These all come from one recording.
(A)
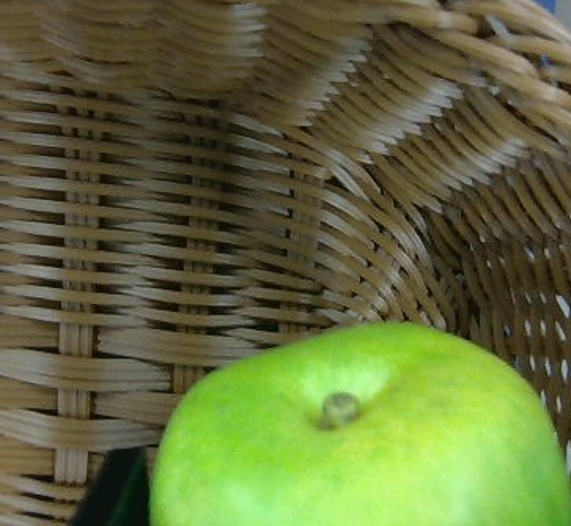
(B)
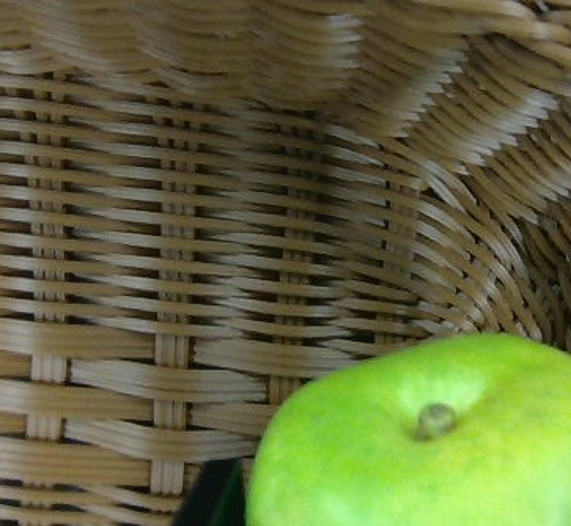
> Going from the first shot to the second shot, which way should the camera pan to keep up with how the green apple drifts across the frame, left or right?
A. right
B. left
A
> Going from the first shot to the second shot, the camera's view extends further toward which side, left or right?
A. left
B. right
A
